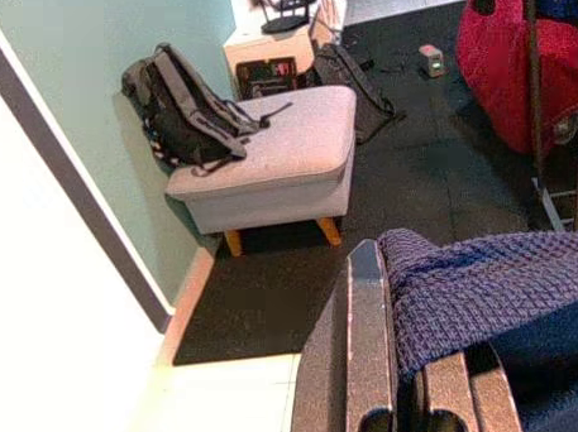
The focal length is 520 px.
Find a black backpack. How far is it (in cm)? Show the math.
Position in the image: (184, 118)
Endpoints: (124, 73), (246, 155)
Size in the image = sqrt((246 - 124)^2 + (155 - 73)^2) = 147 px
Physical size: about 34.3 cm
Depth = focal length * physical size / size in the image = 520 * 34.3 / 147 = 121.3 cm
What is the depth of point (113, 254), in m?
1.109
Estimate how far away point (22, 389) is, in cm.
85.0
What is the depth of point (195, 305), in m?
1.378
